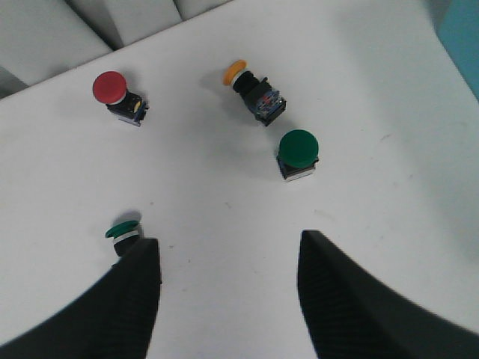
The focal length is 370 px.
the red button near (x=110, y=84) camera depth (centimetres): 40.8
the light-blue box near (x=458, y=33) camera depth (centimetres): 41.0
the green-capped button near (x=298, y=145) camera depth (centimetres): 36.2
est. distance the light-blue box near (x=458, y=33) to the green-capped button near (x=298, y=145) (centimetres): 22.9
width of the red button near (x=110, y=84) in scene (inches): 1.4
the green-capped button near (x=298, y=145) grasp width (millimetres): 38
